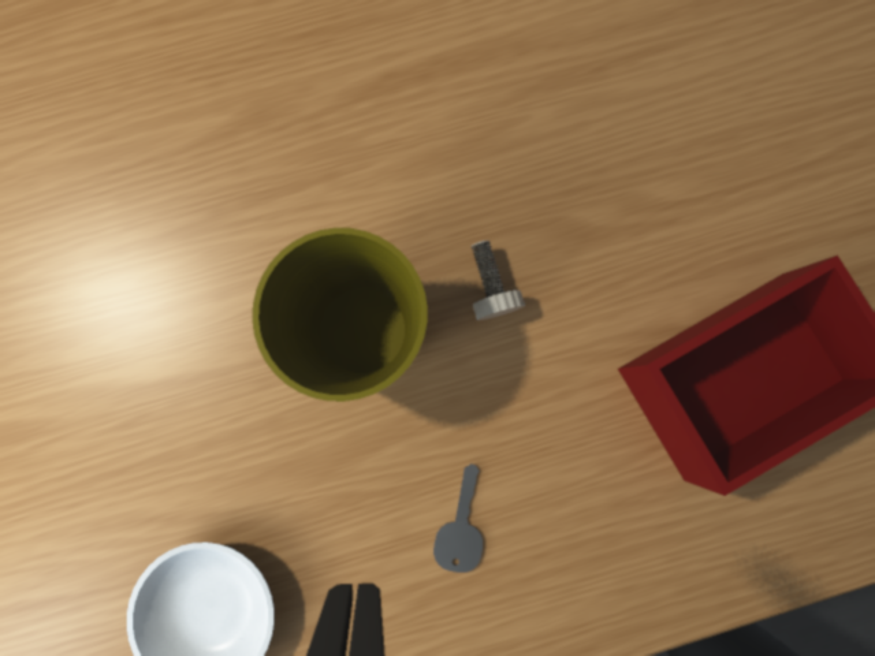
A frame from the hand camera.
Where does the cup sit laterally compared with the fingertips?
Options: 3.5 centimeters to the left | 3.5 centimeters to the right
3.5 centimeters to the left
Where does the bowl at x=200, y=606 sit relative to the end effector, in its frame, along all three axes?
Options: 11.4 centimeters to the right, 18.4 centimeters up, 19.6 centimeters forward | 11.4 centimeters to the left, 18.4 centimeters down, 19.6 centimeters forward | 11.4 centimeters to the left, 18.4 centimeters up, 19.6 centimeters forward | 11.4 centimeters to the right, 18.4 centimeters down, 19.6 centimeters forward
11.4 centimeters to the left, 18.4 centimeters down, 19.6 centimeters forward
Which is nearer the gripper: the bolt, or pixel x=38, y=213?
Options: the bolt | pixel x=38, y=213
the bolt
How far should the end effector advance along its axis to be level with the bin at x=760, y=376?
Options: 47.0 centimeters | 91.9 centimeters | 24.1 centimeters
24.1 centimeters
Measure how far pixel x=227, y=410 is from the gripper's fingertips.
Options: 57.3 centimeters | 117.2 centimeters | 239.9 centimeters | 28.0 centimeters
28.0 centimeters
What is the remaining forward travel for the fingers to reach the key?
Options: 12.2 centimeters | 20.9 centimeters | 4.2 centimeters | 7.1 centimeters
20.9 centimeters
